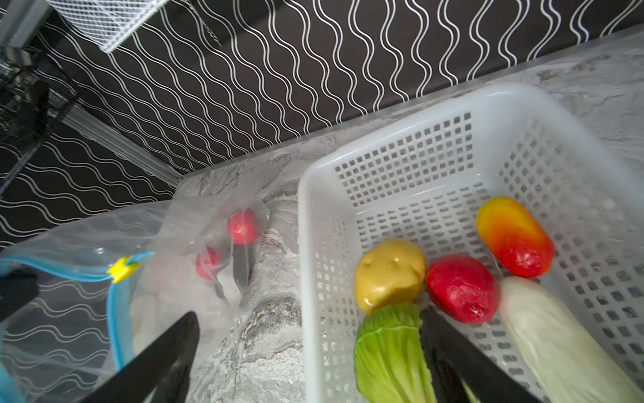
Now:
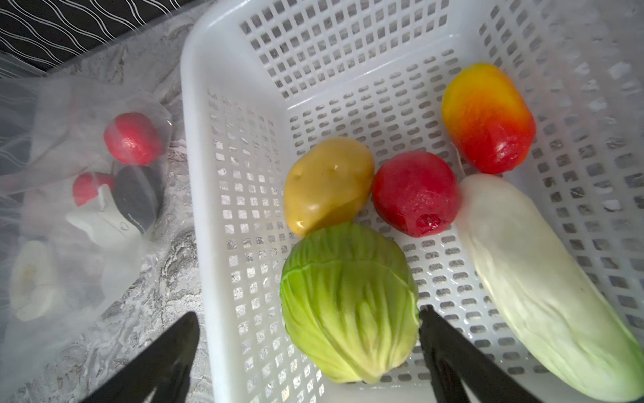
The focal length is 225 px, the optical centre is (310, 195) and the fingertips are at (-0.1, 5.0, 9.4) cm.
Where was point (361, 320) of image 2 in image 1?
[423, 374]
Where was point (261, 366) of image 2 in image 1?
out of view
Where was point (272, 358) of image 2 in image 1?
out of view
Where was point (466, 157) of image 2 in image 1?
[501, 262]
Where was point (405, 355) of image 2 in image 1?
out of view
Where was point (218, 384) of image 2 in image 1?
out of view
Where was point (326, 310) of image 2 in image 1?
[396, 363]
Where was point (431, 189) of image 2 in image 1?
[473, 284]
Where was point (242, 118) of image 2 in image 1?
[327, 220]
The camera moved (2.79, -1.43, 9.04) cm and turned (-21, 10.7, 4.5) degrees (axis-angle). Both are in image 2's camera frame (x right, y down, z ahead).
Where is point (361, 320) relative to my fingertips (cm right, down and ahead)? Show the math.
In image 1: (423, 374)
Lens distortion: small
Without the rotation = (423, 374) rotated by (21, -10.7, -4.5) degrees = (368, 254)
Shift in y = 254 - 320 = -66 px
Pixels from centre = 254 - 195 = 59 px
Depth = (focal length · move down - pixels from centre · move ahead) / shift = (225 · (-1.43) - 59 · 9.04) / (-66) = (-321.75 - 533.36) / (-66) = -855.11 / (-66) = 13.0 cm
Right of the camera ≈ 2.9 cm
Down from the camera ≈ 6.8 cm
Offset = (right, down, depth) - fingertips = (2.9, 6.8, 13.0) - (-0.1, 5.0, 9.4) = (3.0, 1.8, 3.6) cm
Between the fingers? no
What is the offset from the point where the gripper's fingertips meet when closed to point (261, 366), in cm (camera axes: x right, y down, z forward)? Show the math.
In image 1: out of view, so can't triangulate
Depth by eye ≈ 15.1 cm
Right of the camera ≈ -3.3 cm
Down from the camera ≈ 10.7 cm
Offset = (right, down, depth) - fingertips = (-3.3, 10.7, 15.1) - (-0.1, 5.0, 9.4) = (-3.2, 5.7, 5.7) cm
Between the fingers? no
